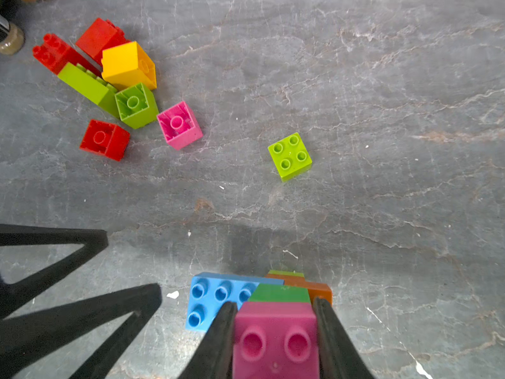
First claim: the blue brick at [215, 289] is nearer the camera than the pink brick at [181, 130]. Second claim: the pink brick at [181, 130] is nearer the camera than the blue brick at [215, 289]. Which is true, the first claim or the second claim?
the first claim
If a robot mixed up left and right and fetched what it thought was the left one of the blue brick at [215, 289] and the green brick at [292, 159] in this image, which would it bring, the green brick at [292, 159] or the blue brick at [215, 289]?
the green brick
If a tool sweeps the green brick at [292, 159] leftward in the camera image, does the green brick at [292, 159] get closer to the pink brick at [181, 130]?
yes
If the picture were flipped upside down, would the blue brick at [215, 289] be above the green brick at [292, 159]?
yes
